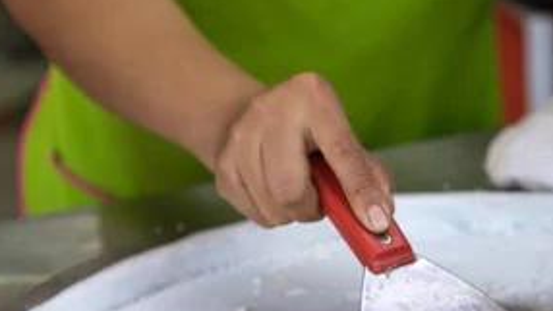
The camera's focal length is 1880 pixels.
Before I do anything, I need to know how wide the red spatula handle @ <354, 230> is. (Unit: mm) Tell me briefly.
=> Probably around 30 mm.
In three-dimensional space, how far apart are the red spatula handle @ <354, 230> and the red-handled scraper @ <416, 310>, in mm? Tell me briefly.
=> approx 57 mm
